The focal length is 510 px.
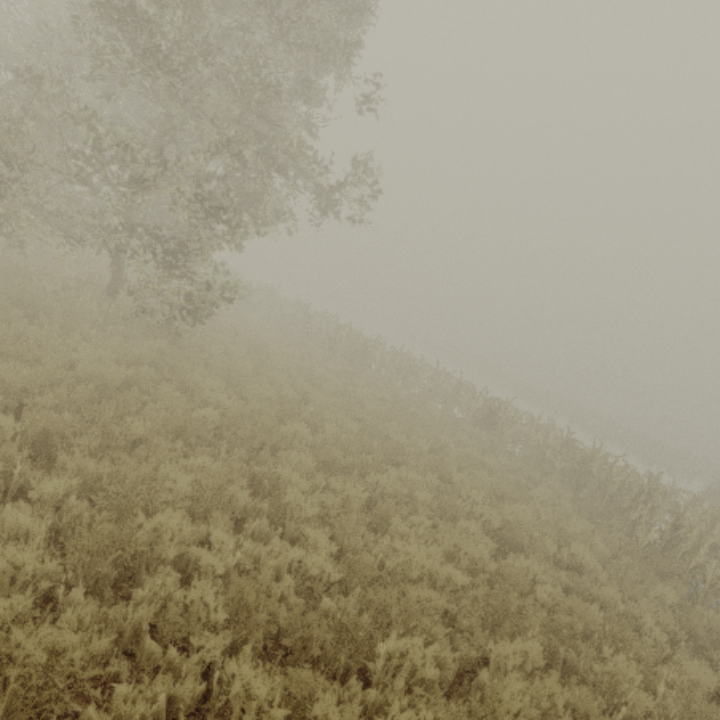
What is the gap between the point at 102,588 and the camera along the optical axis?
5.00m

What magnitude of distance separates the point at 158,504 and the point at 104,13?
9.31m

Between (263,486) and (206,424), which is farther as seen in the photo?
(206,424)

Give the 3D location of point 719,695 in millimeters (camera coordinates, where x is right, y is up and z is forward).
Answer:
(5522, -5158, 7309)

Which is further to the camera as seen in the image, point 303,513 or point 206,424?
point 206,424

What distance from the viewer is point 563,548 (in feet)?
31.5

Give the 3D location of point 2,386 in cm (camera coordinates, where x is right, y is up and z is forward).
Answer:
(-492, -38, 755)

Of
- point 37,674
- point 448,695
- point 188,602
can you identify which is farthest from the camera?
point 448,695

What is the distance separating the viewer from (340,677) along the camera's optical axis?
4875 millimetres

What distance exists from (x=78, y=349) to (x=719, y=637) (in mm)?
12808

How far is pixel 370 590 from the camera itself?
5467 mm

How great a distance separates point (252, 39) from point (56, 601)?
10.5 metres

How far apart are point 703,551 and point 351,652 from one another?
9.45 meters

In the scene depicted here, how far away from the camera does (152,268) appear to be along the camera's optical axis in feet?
39.4

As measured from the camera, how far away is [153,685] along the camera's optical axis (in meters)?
3.84

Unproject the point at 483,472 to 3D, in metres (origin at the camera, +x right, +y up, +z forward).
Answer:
(3.18, -2.88, 12.69)

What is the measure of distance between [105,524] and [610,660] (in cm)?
607

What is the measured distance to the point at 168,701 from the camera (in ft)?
12.9

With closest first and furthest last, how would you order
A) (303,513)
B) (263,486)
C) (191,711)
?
1. (191,711)
2. (303,513)
3. (263,486)

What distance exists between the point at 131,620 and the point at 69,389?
5225 mm

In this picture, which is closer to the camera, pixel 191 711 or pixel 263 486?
pixel 191 711

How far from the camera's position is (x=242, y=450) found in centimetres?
866

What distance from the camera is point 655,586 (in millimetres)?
9542
